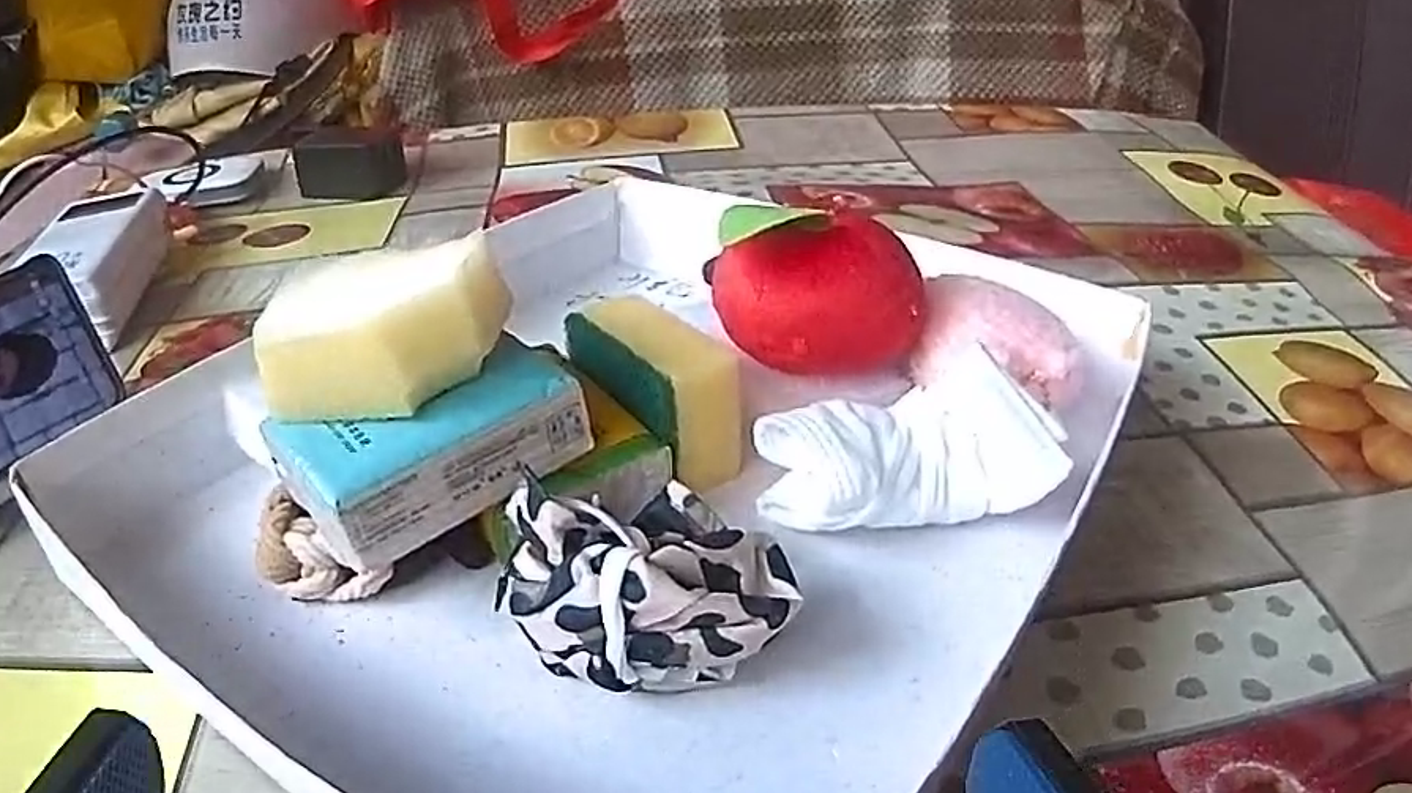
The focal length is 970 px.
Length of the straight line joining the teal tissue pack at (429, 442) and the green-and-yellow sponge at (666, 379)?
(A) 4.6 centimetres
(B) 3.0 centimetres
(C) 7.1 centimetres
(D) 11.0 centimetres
C
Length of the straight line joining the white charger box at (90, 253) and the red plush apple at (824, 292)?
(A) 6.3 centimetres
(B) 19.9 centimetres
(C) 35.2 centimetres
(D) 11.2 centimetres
C
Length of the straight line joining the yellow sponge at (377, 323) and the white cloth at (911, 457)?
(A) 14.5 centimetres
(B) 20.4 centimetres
A
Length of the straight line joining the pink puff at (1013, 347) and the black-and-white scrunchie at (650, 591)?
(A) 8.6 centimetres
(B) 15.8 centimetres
B
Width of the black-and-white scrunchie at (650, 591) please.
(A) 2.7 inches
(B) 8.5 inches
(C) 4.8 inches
A
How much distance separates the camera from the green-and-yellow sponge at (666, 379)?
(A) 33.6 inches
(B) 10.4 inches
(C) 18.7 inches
B
